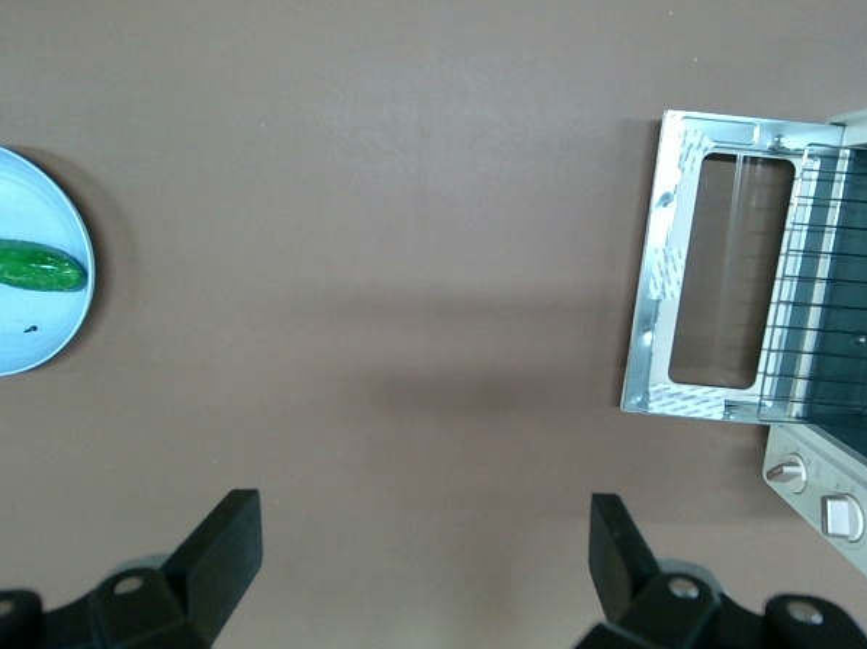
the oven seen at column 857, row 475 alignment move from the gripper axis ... 32cm to the right / 12cm down
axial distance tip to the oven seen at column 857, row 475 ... 28cm
